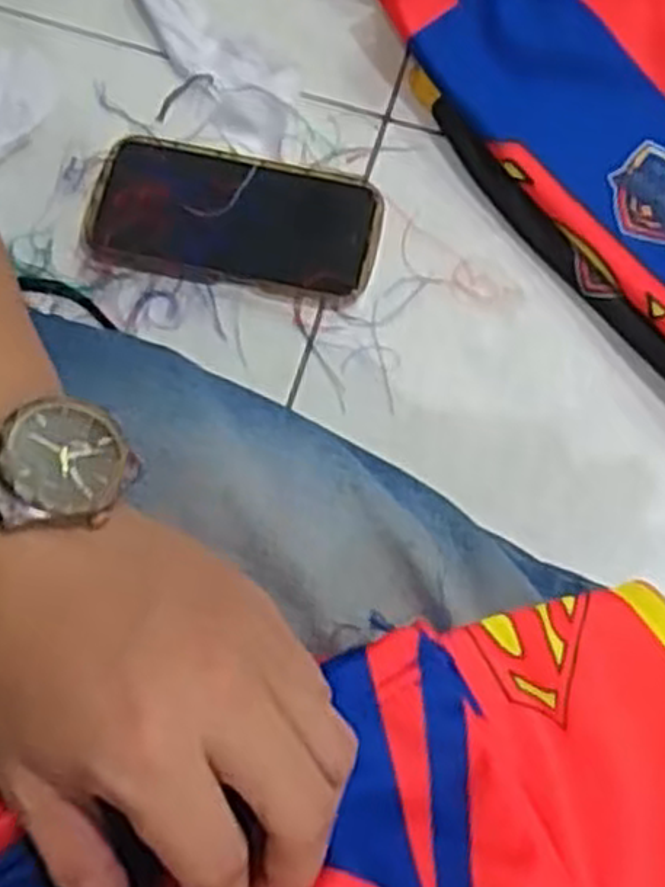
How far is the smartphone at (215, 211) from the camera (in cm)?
61.7
